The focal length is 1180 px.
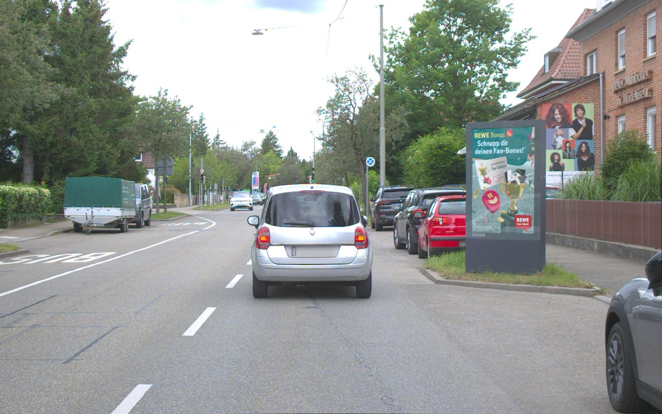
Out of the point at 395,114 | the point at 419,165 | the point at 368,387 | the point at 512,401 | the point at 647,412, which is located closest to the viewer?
the point at 647,412

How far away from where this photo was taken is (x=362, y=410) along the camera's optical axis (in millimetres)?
8197

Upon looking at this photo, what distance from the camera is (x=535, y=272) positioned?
19019mm

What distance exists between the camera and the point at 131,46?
76.0 m

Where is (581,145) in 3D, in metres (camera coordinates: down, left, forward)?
(-2.14, -9.56, 44.63)

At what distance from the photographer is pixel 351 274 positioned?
15326 millimetres

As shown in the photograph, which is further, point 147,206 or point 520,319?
point 147,206

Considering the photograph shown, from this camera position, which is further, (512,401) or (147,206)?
(147,206)

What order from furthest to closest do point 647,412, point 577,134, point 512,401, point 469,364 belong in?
point 577,134, point 469,364, point 512,401, point 647,412

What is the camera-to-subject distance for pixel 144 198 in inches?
1892

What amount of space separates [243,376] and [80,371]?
1.40 metres

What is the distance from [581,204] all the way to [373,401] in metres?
21.3

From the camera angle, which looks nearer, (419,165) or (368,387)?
(368,387)

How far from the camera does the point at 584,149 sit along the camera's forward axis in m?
44.7

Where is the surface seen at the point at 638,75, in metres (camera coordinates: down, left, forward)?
(-4.46, -10.88, 41.56)

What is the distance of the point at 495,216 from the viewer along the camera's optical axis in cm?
1952

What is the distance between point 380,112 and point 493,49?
8.65 metres

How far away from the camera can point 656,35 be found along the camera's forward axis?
3941 centimetres

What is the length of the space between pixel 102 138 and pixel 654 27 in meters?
31.7

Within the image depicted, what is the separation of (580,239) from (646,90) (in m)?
13.9

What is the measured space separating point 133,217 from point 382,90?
2050cm

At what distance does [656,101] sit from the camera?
3925cm

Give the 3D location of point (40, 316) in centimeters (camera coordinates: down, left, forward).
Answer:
(133, 340, 1395)
